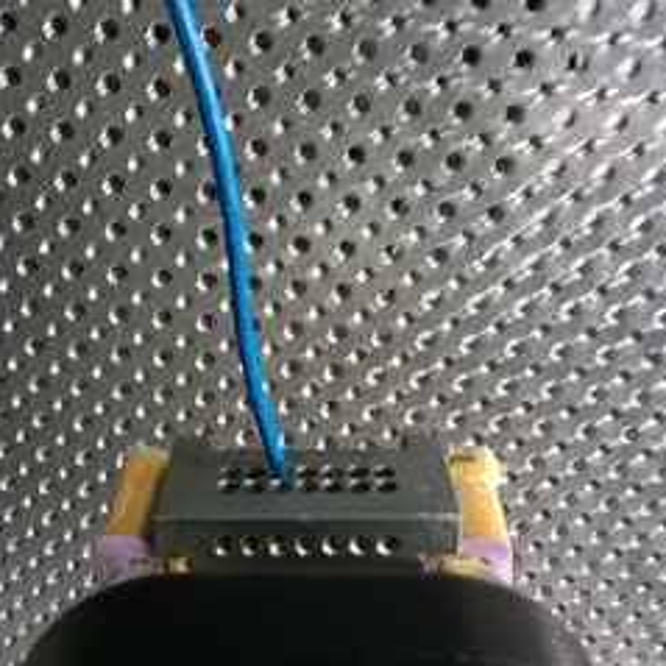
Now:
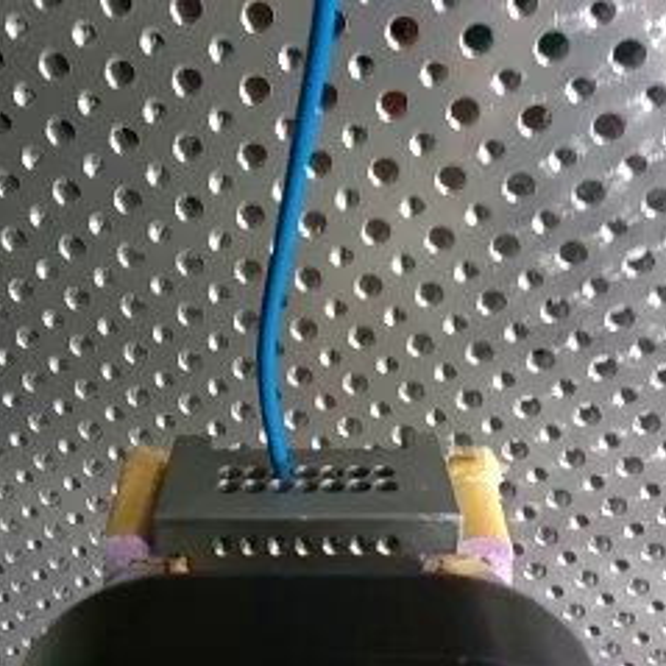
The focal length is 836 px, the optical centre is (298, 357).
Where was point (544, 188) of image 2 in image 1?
[219, 362]
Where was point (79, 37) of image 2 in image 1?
out of view
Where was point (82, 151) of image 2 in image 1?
out of view
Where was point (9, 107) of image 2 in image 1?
out of view
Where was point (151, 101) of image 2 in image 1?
out of view
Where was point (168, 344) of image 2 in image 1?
out of view
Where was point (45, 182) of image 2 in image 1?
out of view
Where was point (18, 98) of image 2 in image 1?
out of view
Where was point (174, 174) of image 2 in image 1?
out of view
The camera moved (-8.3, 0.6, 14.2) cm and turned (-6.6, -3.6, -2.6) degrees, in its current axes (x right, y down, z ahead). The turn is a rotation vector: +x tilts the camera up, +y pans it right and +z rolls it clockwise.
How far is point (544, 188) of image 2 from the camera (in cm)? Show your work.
In image 1: (219, 362)
Lens distortion: small
Without the rotation = (219, 362) rotated by (6.6, 3.6, 2.6) degrees = (274, 263)
Shift in x = 274 - 544 = -270 px
Pixels from centre = 274 - 298 = -24 px
Depth = (focal length · move right - pixels from centre · move ahead) / shift = (836 · (-8.3) - (-24) · 14.2) / (-270) = (-6938.8 - (-340.8)) / (-270) = -6598 / (-270) = 24.4 cm
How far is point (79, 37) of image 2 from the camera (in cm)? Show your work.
In image 1: out of view, so can't triangulate
Depth by eye ≈ 24.2 cm
